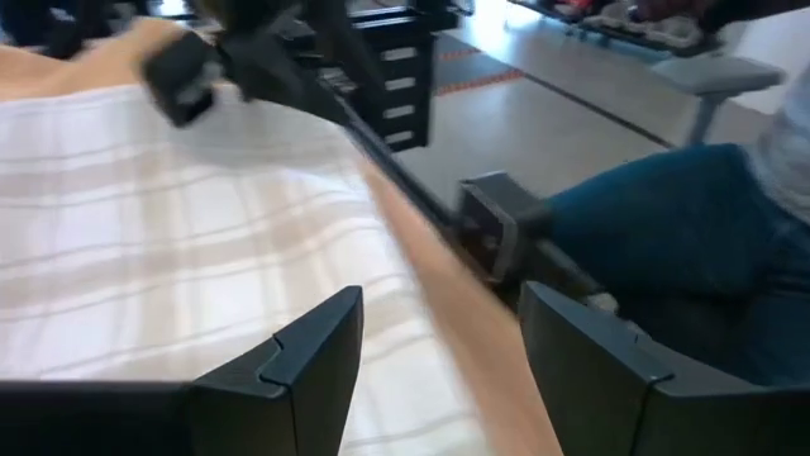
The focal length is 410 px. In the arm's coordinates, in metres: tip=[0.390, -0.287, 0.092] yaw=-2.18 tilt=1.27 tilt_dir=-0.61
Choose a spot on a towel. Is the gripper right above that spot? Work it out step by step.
Towel: at (166, 241)
Spot straight below the gripper: (433, 453)
Offset right in the image: about -0.159 m
Offset up in the image: about 0.117 m
Image right, in the arm's axes = (cos(yaw), sin(yaw)) = (cos(-2.18), sin(-2.18)) = (-0.572, -0.820)
Image up, in the arm's axes = (-sin(yaw), cos(yaw)) = (0.820, -0.572)
Move = offset right * image right + offset up * image up = -0.159 * (-0.572, -0.820) + 0.117 * (0.820, -0.572) = (0.187, 0.063) m
Target = tip + move = (0.390, -0.287) + (0.187, 0.063) = (0.577, -0.224) m
Length of the move = sqrt(0.187^2 + 0.063^2) = 0.197 m
Lined up (within 0.02 m)? 0.197 >= 0.02, so no
